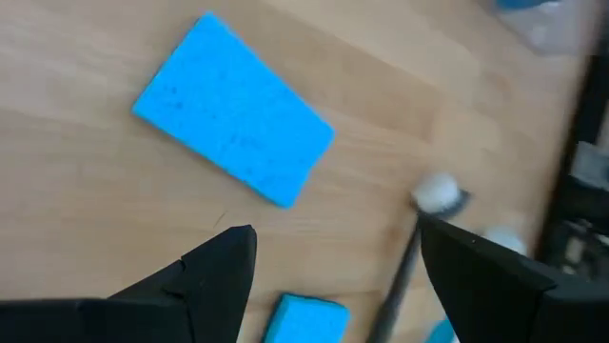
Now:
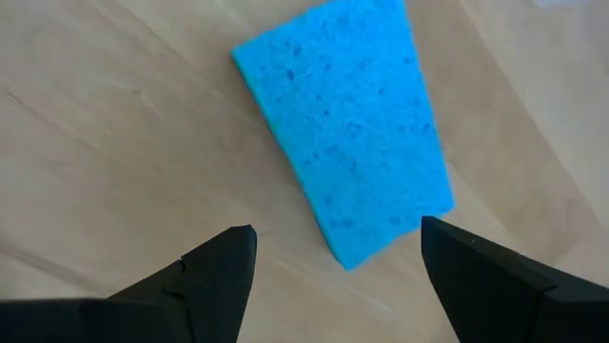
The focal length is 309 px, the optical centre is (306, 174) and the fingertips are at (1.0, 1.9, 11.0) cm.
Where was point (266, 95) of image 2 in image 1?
[168, 125]
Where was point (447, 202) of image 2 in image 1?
[329, 134]
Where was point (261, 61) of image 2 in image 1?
[154, 106]
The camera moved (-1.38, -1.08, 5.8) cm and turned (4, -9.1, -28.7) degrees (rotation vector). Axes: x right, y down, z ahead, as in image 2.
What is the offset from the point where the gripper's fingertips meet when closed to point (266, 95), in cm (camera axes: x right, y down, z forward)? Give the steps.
Match in image 1: (168, 125)
Lens distortion: small
Corrected for the turn = (168, 125) rotated by (-4, 9.1, 28.7) degrees = (255, 103)
Shift in x = 255 - 266 = -11 px
Pixels from centre = 255 - 306 = -51 px
Depth = (focal length * move right - pixels from centre * move ahead) / shift = (309 * (-1.38) - (-51) * 5.8) / (-11) = (-426.42 - (-295.8)) / (-11) = -130.62 / (-11) = 11.9 cm
Right of the camera = (x - centre x) * depth / focal length = (266 - 306) * 11.9 / 309 = -1.5 cm
Down from the camera = (y - centre y) * depth / focal length = (95 - 174) * 11.9 / 309 = -3.0 cm
From the fingertips = (right, down, depth) - fingertips = (-1.5, -3.0, 11.9) - (1.0, 1.9, 11.0) = (-2.5, -4.9, 0.9) cm
If I closed now, would that point be between the fingertips? no
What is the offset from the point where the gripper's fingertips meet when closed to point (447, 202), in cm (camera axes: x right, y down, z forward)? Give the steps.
Match in image 1: (329, 134)
Lens distortion: small
Corrected for the turn = (329, 134) rotated by (-4, 9.1, 28.7) degrees = (389, 183)
Shift in x = 389 - 447 = -58 px
Pixels from centre = 389 - 306 = 83 px
Depth = (focal length * move right - pixels from centre * move ahead) / shift = (309 * (-1.38) - 83 * 5.8) / (-58) = (-426.42 - 481.4) / (-58) = -907.82 / (-58) = 15.7 cm
Right of the camera = (x - centre x) * depth / focal length = (447 - 306) * 15.7 / 309 = 7.2 cm
Down from the camera = (y - centre y) * depth / focal length = (202 - 174) * 15.7 / 309 = 1.4 cm
From the fingertips = (right, down, depth) - fingertips = (7.2, 1.4, 15.7) - (1.0, 1.9, 11.0) = (6.2, -0.5, 4.7) cm
If I closed now, would that point be between the fingertips? no
